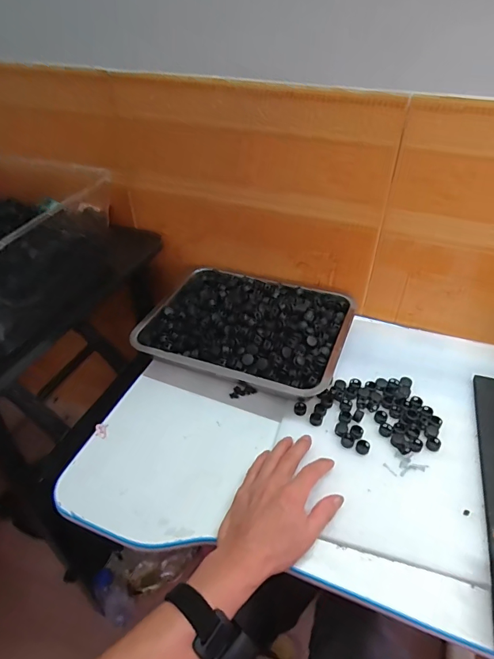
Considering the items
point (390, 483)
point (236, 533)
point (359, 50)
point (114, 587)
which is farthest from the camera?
point (359, 50)

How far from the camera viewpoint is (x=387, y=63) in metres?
1.150

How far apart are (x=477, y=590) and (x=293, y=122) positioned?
0.619 meters

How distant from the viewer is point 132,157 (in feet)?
2.509

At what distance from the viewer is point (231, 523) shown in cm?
46.1

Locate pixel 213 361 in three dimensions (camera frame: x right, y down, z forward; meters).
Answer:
(-0.048, 0.046, 0.614)

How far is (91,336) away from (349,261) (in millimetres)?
483

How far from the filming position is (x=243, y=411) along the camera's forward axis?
61.0 cm

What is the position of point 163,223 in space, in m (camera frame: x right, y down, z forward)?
(-0.163, -0.208, 0.835)

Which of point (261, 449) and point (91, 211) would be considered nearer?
point (261, 449)

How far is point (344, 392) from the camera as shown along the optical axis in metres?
0.611

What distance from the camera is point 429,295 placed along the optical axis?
692 mm

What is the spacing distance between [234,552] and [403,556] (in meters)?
0.186

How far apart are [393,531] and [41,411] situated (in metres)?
0.590

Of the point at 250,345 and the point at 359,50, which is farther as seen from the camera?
the point at 359,50

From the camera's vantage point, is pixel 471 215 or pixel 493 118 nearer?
pixel 493 118

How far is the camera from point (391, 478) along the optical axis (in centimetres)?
51.6

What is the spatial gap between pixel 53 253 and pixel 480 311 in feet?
2.140

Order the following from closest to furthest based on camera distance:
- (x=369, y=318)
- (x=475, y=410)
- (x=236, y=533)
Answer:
(x=236, y=533), (x=475, y=410), (x=369, y=318)

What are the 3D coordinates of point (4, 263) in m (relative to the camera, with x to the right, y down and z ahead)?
(-0.292, -0.079, 0.514)

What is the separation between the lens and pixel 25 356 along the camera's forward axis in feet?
1.846

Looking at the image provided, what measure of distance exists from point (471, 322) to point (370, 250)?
198 mm

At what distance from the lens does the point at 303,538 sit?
449 mm
